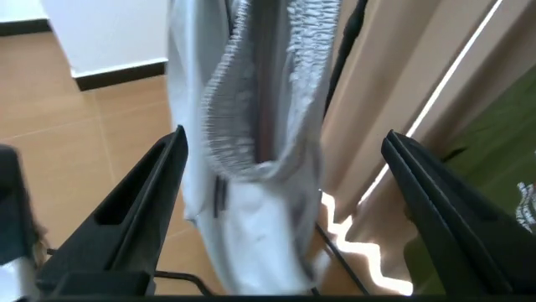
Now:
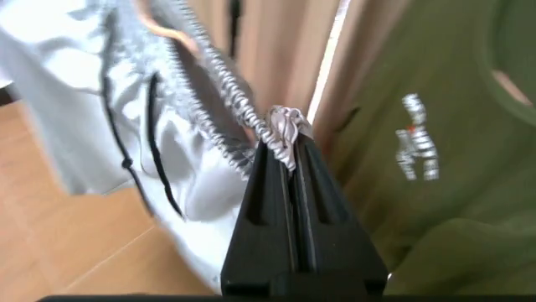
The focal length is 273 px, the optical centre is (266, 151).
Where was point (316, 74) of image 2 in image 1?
[420, 106]
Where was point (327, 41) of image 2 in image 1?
[440, 75]
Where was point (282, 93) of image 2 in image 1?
[375, 119]
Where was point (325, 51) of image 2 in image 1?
[436, 85]
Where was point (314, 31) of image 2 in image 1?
[429, 63]
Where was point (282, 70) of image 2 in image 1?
[381, 96]
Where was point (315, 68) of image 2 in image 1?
[419, 100]
